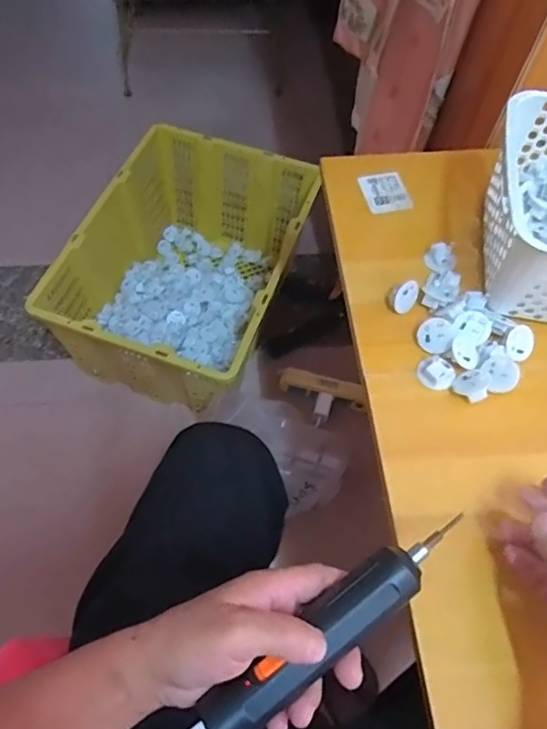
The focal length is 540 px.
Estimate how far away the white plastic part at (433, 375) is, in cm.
49.9
